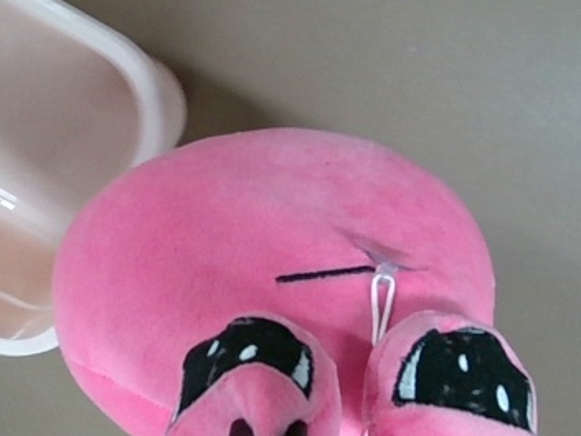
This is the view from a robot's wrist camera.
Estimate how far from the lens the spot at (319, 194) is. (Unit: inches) About 8.9 in from the camera.
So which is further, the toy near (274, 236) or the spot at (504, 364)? I think the toy near (274, 236).
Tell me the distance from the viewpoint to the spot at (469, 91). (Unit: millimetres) About 496 mm.
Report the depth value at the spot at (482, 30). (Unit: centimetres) Roughly 48.4 cm from the viewpoint.
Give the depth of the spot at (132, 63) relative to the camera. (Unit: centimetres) Depth: 39.4 cm.
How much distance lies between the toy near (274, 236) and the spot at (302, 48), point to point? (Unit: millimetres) It's about 324 mm.
